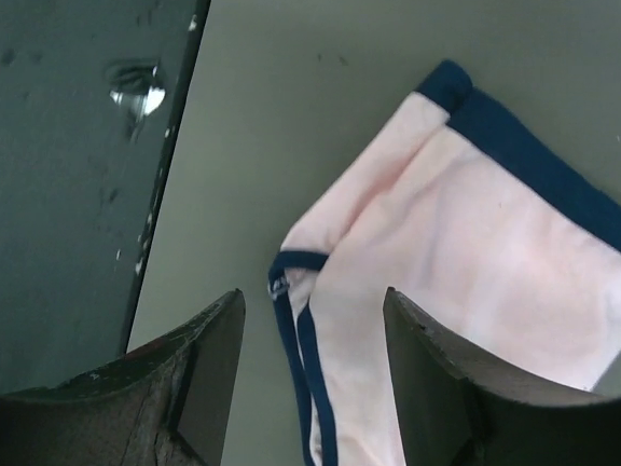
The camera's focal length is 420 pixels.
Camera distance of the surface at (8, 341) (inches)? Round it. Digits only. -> 7
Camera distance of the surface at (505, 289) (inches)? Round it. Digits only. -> 7
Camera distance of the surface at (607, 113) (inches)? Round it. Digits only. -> 7
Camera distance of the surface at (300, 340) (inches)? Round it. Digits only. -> 7
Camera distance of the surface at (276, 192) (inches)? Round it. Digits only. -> 7
